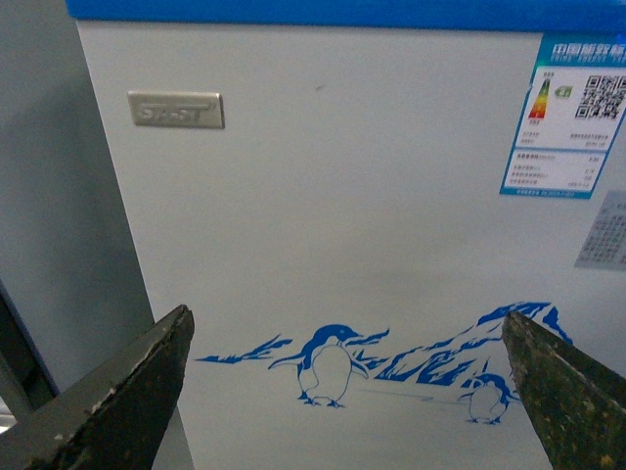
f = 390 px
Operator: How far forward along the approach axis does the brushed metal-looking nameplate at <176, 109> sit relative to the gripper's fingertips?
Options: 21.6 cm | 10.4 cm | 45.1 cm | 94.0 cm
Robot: 21.6 cm
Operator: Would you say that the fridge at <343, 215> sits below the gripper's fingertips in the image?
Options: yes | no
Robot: no
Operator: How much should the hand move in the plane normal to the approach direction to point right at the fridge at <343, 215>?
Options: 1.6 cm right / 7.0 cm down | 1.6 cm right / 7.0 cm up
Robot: 1.6 cm right / 7.0 cm down
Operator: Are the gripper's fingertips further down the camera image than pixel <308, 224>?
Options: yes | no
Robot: yes
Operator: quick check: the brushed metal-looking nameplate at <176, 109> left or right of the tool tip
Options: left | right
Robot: left
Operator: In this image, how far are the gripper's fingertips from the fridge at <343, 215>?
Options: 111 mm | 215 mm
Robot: 215 mm
